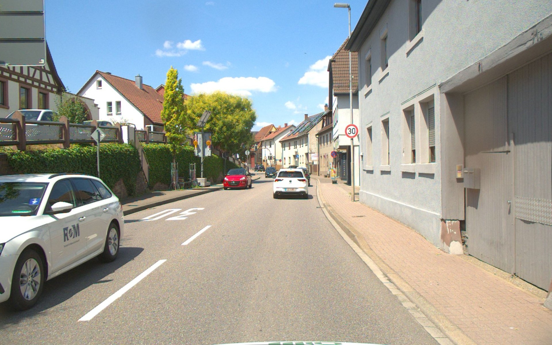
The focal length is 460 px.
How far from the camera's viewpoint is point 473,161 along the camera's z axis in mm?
8222

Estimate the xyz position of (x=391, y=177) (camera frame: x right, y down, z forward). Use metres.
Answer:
(3.14, 0.20, 13.20)

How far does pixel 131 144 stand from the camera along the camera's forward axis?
2303cm

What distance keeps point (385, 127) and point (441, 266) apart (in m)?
7.42

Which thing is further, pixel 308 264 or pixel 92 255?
pixel 308 264

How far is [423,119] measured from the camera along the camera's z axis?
33.0 feet

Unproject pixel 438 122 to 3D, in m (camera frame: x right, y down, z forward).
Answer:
(3.03, -0.86, 8.91)

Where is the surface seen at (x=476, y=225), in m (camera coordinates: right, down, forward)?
(3.41, 0.93, 8.07)

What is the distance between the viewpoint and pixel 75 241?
6.25 meters

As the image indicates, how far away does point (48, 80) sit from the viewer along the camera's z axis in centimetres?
3281

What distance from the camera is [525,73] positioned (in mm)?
6315

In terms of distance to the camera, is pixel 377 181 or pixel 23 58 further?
pixel 377 181

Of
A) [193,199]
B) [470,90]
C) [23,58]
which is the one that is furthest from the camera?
[193,199]

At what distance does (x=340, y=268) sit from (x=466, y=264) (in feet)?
6.47

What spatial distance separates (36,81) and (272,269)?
30.0 m

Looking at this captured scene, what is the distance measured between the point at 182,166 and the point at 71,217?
91.2 feet

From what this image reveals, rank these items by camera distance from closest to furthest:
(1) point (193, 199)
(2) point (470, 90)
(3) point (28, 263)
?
(3) point (28, 263)
(2) point (470, 90)
(1) point (193, 199)

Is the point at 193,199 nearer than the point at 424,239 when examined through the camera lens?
No

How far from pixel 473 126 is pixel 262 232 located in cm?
540

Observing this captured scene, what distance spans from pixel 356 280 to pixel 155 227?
7.48m

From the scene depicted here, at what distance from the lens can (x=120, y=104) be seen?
4807 cm

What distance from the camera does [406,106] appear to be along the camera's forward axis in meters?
11.3

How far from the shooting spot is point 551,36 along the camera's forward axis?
5.04 m
